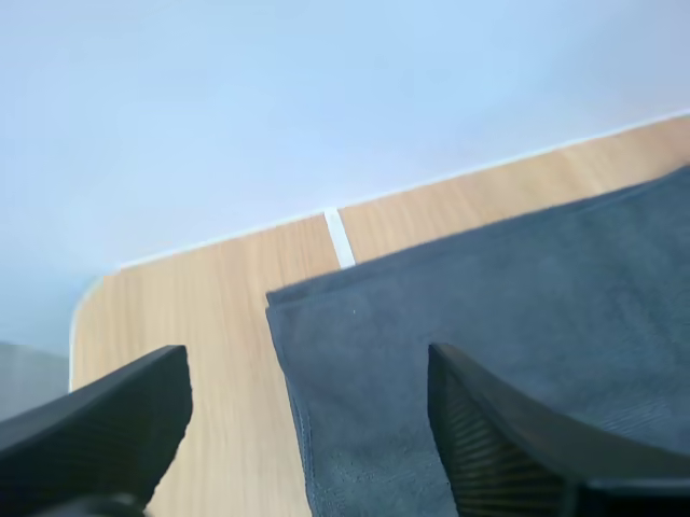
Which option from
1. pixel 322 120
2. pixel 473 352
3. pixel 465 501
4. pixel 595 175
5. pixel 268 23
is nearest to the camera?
pixel 465 501

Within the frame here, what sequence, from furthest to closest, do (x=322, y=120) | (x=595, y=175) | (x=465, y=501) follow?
(x=595, y=175)
(x=322, y=120)
(x=465, y=501)

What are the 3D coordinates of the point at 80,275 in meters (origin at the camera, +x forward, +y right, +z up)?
(0.332, -0.217, -0.016)

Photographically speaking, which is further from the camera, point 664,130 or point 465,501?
point 664,130

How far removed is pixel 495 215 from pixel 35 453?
31.7 centimetres

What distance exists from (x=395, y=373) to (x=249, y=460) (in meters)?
0.111

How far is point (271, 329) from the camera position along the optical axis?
307mm

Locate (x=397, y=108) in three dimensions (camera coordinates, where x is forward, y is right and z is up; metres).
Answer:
(0.261, 0.028, 0.092)

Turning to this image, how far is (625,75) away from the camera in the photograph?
291 millimetres

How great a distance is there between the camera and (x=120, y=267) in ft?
1.110

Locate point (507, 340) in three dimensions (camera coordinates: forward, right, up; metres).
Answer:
(0.286, 0.106, -0.058)

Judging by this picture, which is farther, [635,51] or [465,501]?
[635,51]

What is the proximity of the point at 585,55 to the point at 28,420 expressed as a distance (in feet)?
1.048

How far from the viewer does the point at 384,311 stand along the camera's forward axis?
0.302 meters

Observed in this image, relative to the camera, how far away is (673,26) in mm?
261

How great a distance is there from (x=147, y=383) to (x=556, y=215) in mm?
311

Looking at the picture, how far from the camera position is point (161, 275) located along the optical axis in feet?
1.096

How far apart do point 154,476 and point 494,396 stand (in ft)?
0.265

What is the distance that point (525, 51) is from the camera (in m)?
0.246

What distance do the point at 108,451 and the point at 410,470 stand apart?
218 millimetres

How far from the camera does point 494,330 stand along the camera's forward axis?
0.951ft

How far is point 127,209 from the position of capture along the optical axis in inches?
10.95

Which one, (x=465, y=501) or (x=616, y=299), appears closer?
(x=465, y=501)
